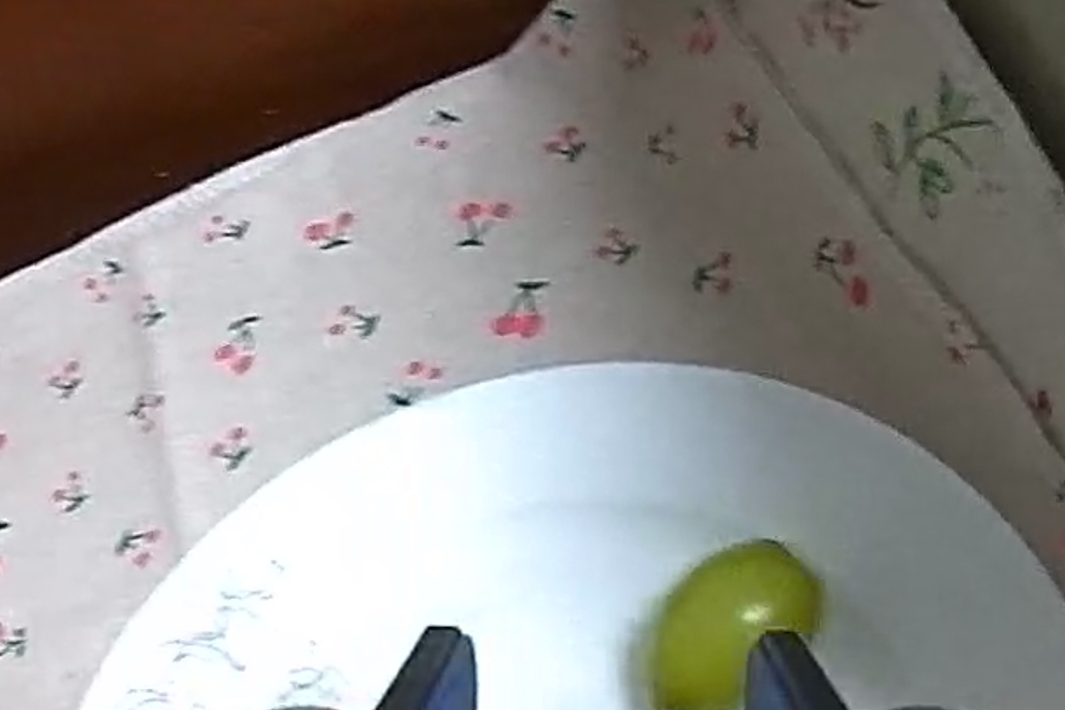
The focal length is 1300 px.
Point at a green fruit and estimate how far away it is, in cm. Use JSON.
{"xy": [740, 596], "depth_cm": 23.1}
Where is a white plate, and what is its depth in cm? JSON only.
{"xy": [536, 509], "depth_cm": 27.0}
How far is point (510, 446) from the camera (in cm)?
27.7
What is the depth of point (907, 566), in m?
0.234
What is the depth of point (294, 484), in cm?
28.1
